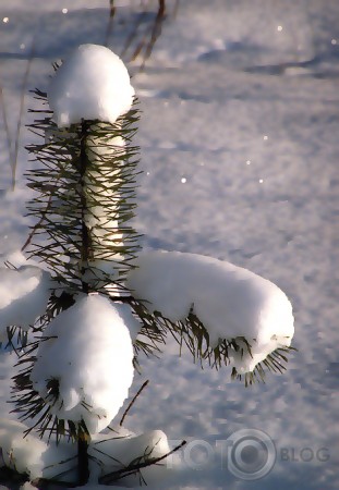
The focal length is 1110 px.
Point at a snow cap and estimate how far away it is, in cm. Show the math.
Position in the image: (91, 87)
Endpoints: (51, 109), (125, 68)
Size in the image = √((125 − 51)² + (109 − 68)²) = 85 px
Real size ≈ 8.2 cm
Depth = focal length × real size / size in the image = 1110 × 8.2 / 85 = 107.1 cm
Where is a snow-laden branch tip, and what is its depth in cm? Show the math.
Position in the image: (217, 302)
Endpoints: (136, 262), (291, 337)
Size in the image = √((291 − 136)² + (337 − 262)²) = 172 px
Real size ≈ 17.2 cm
Depth = focal length × real size / size in the image = 1110 × 17.2 / 172 = 111.0 cm
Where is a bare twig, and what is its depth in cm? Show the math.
Position in the image: (133, 401)
Endpoints: (119, 424), (147, 379)
Size in the image = √((147 − 119)² + (424 − 379)²) = 53 px
Real size ≈ 6.1 cm
Depth = focal length × real size / size in the image = 1110 × 6.1 / 53 = 127.8 cm
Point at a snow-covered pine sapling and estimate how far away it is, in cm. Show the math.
Position in the image: (118, 270)
Endpoints: (69, 58), (147, 463)
Size in the image = √((147 − 69)² + (463 − 58)²) = 412 px
Real size ≈ 41.5 cm
Depth = focal length × real size / size in the image = 1110 × 41.5 / 412 = 111.8 cm
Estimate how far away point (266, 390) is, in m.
1.536
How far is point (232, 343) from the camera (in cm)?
110.8
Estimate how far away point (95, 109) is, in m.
1.057
